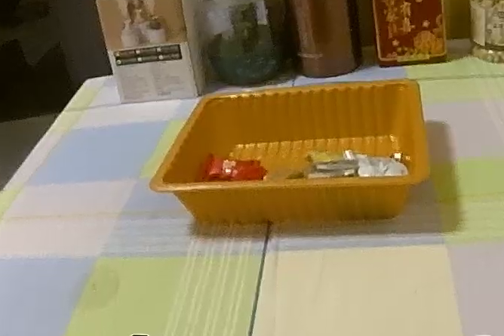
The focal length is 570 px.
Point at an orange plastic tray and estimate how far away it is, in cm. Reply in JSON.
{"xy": [276, 127], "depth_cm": 70.0}
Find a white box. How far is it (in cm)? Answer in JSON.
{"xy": [146, 12], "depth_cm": 76.3}
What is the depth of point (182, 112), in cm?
81.5
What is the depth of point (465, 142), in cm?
65.9
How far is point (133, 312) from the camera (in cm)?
49.5
